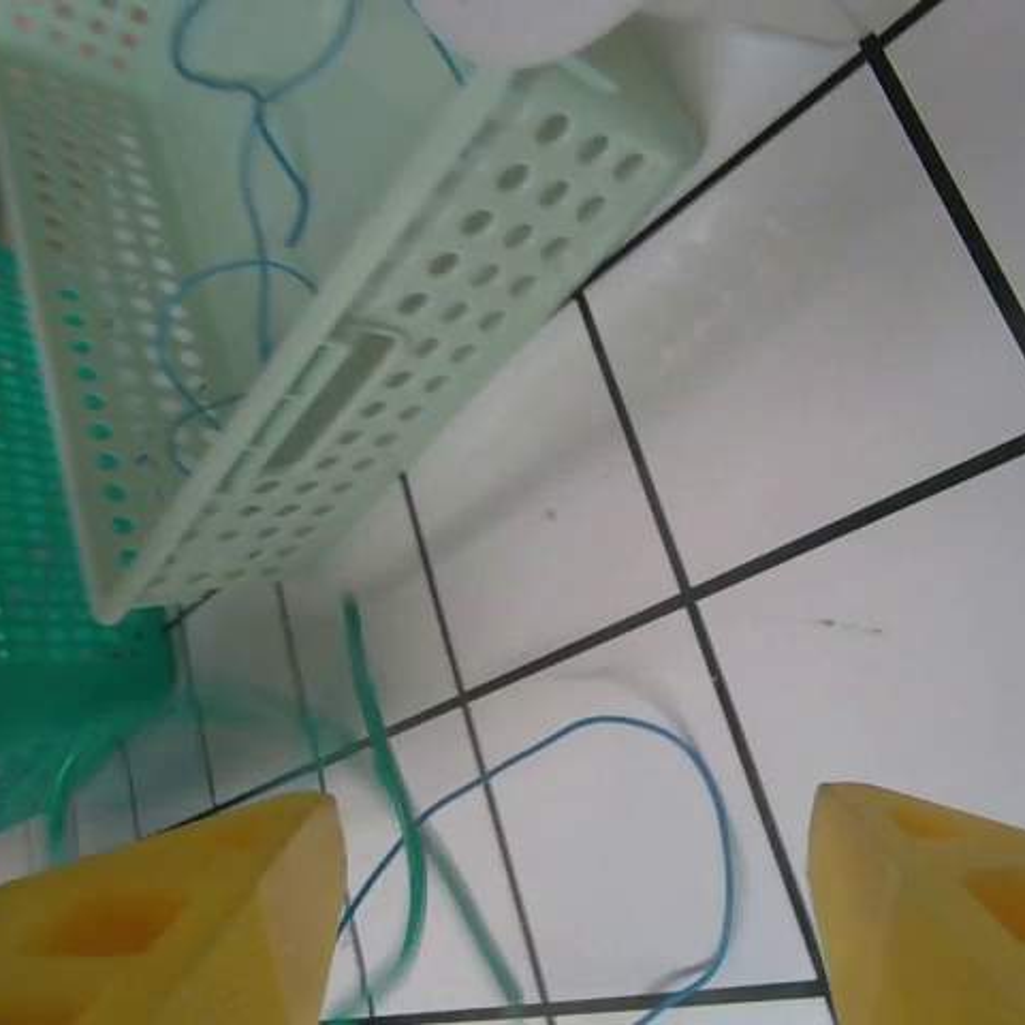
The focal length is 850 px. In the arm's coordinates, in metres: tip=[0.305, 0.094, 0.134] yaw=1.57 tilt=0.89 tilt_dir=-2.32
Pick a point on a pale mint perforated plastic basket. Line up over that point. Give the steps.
Pale mint perforated plastic basket: at (468, 201)
Spot straight below the gripper: (956, 710)
Gap right in the image ~ -0.078 m
Gap up in the image ~ 0.118 m
Image right, in the arm's axes = (cos(yaw), sin(yaw)) = (cos(1.57), sin(1.57)) = (0.001, 1.000)
Image up, in the arm's axes = (-sin(yaw), cos(yaw)) = (-1.000, 0.001)
Move = gap right * image right + gap up * image up = -0.078 * (0.001, 1.000) + 0.118 * (-1.000, 0.001) = (-0.118, -0.078) m
Goal = tip + move = (0.305, 0.094) + (-0.118, -0.078) = (0.187, 0.016) m
Length of the move = sqrt((-0.118)**2 + (-0.078)**2) = 0.141 m
Lined up before the move (within 0.02 m)? 0.141 >= 0.02, so no
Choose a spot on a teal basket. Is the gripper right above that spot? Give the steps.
Teal basket: at (5, 692)
Spot straight below the gripper: (956, 710)
Gap right in the image ~ -0.360 m
Gap up in the image ~ -0.009 m (measured parallel to the ground, though from here the point appears above the landing spot)
Image right, in the arm's axes = (cos(yaw), sin(yaw)) = (cos(1.57), sin(1.57)) = (0.001, 1.000)
Image up, in the arm's axes = (-sin(yaw), cos(yaw)) = (-1.000, 0.001)
Move = gap right * image right + gap up * image up = -0.360 * (0.001, 1.000) + (-0.009) * (-1.000, 0.001) = (0.009, -0.360) m
Goal = tip + move = (0.305, 0.094) + (0.009, -0.360) = (0.314, -0.266) m
Length of the move = sqrt(0.009**2 + (-0.360)**2) = 0.360 m
Lined up (within 0.02 m)? 0.360 >= 0.02, so no
